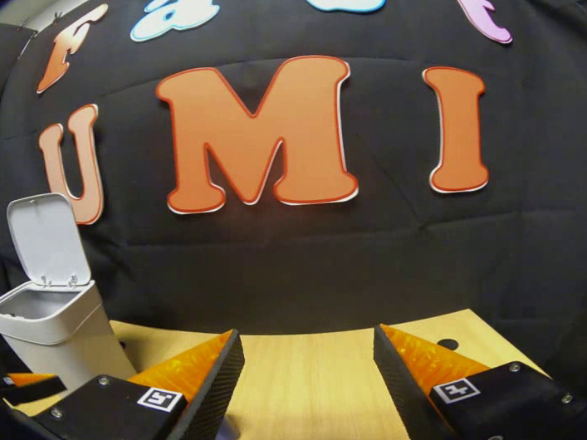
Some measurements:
What's the distance from my viewpoint to the point at [163, 261]?
Answer:
22.0 inches
What's the camera depth reading for the point at [121, 319]?
Answer:
25.1 inches
Does the point at [315, 200] appear closer to the camera than the point at [125, 335] in this picture?
Answer:
Yes
Distance of the point at [411, 210] from the lens?
Answer:
19.8 inches
Find the distance between the point at [134, 182] and the camera.
Answer:
19.9 inches
How far is the point at [163, 261] located from the point at [315, 200]?
Answer:
15.0 inches
